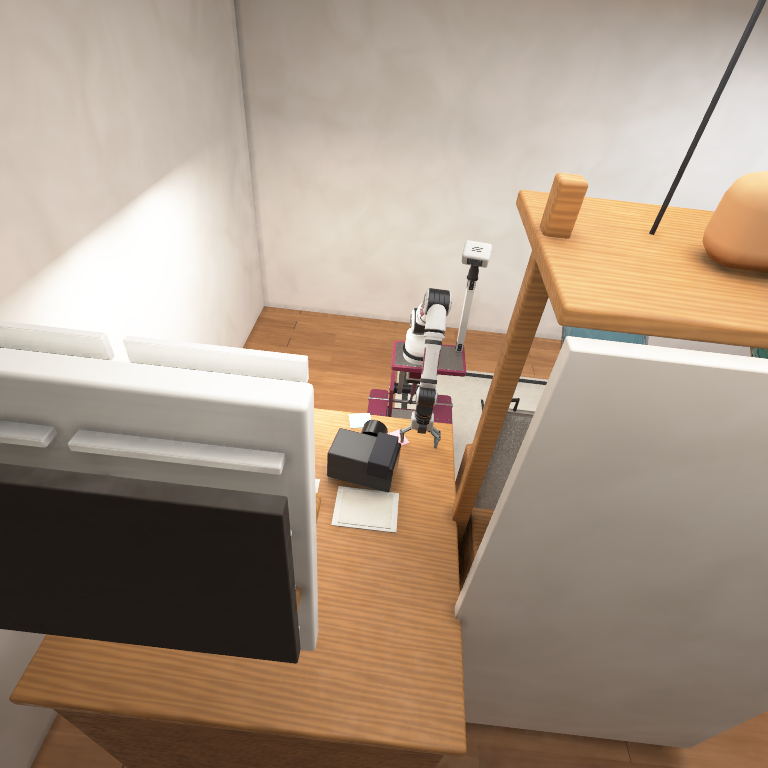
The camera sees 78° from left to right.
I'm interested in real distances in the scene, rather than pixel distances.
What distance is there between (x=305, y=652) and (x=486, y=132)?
3.36 m

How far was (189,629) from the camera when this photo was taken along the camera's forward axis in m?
0.70

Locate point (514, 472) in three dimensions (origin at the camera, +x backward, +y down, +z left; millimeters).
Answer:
(-970, 181, -267)

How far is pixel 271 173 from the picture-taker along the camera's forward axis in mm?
3640

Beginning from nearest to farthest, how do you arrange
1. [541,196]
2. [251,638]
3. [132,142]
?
[251,638] < [541,196] < [132,142]

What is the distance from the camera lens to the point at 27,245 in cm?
155.6

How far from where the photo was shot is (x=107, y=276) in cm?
200.2

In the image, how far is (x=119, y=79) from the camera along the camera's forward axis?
1.93 metres

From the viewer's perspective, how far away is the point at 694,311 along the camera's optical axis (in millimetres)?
783

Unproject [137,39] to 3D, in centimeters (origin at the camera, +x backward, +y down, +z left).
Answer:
(-202.2, -146.7, 104.9)

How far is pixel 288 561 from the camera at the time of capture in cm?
55.0

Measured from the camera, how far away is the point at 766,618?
1.25 meters

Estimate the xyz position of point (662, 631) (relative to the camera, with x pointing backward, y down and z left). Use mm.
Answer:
(-1347, 702, -790)

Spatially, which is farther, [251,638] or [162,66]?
[162,66]

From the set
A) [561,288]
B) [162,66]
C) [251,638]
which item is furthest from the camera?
[162,66]

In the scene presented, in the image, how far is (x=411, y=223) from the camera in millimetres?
3811

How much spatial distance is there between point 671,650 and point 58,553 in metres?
1.63

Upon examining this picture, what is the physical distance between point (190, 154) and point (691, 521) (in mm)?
2831

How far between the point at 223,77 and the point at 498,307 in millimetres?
2696

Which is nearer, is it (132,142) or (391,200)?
(132,142)

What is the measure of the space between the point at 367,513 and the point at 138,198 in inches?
69.13

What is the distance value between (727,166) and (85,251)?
403.0 cm

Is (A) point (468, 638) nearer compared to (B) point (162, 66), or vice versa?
(A) point (468, 638)
